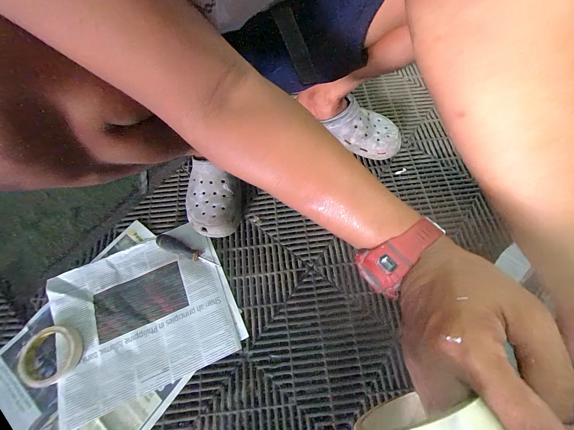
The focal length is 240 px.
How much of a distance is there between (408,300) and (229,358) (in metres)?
0.375

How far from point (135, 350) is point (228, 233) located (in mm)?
268

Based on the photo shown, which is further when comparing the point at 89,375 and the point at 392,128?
the point at 392,128

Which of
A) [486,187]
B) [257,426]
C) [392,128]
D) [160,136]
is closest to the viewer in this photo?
[486,187]

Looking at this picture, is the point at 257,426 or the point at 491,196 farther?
the point at 257,426

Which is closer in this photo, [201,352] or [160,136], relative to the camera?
[160,136]

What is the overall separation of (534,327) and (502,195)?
10.8 centimetres

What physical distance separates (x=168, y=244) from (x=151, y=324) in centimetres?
15.4

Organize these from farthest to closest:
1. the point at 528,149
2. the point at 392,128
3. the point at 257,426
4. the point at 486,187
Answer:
1. the point at 392,128
2. the point at 257,426
3. the point at 486,187
4. the point at 528,149

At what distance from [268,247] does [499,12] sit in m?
0.456

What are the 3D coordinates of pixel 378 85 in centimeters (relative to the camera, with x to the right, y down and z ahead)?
(25.8, -36.6, 68.1)

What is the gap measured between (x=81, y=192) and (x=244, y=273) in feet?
1.435

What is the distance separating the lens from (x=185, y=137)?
212mm

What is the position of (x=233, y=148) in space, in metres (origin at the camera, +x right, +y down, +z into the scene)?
(-0.045, -0.056, 0.202)

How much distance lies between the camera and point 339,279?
1.616ft

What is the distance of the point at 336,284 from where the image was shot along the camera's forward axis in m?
0.488

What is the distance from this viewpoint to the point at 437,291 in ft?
0.537

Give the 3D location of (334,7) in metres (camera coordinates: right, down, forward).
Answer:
(0.060, -0.264, 0.307)

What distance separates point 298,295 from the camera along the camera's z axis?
48.1cm

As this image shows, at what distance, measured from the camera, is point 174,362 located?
433 millimetres

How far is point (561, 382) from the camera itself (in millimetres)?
124

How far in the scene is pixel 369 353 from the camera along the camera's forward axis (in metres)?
0.439

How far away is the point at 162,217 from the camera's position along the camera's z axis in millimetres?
562
